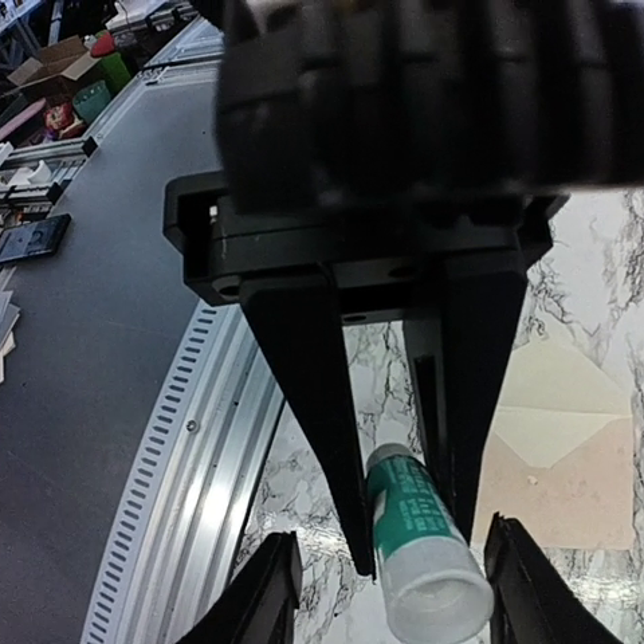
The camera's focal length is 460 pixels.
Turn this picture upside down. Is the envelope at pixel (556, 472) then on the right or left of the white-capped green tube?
left
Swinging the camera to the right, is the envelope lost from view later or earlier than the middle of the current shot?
later
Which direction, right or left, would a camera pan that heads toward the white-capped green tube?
right
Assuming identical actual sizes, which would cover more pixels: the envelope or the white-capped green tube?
the white-capped green tube
